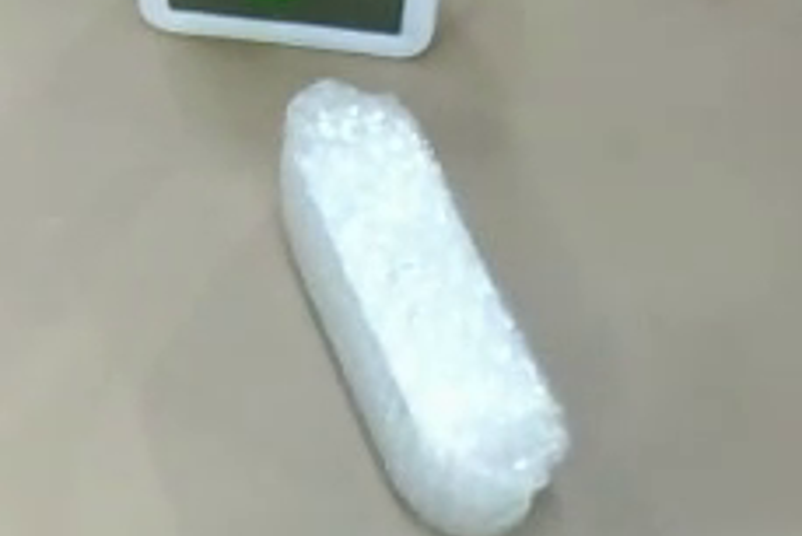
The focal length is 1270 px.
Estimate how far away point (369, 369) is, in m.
0.457
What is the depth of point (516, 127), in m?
0.569
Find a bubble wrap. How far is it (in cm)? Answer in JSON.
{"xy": [425, 341], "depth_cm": 43.6}
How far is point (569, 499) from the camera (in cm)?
50.1
